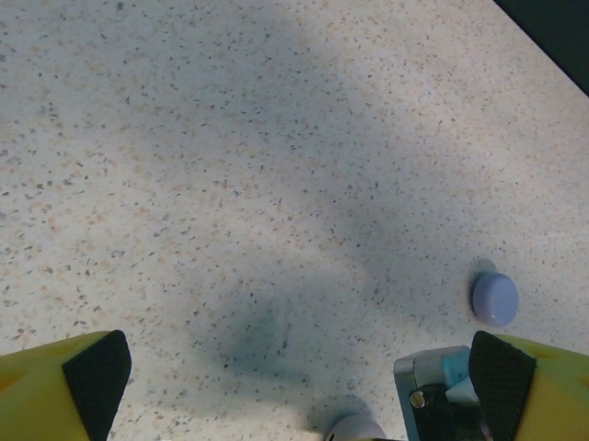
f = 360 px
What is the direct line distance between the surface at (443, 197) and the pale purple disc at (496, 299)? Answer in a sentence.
I'd say 10.2 cm.
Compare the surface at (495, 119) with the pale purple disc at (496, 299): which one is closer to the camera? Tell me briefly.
The pale purple disc at (496, 299), it seems.
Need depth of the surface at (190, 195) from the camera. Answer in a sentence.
I'd say 22.0 cm.
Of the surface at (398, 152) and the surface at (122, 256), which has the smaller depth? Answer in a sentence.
That would be the surface at (122, 256).
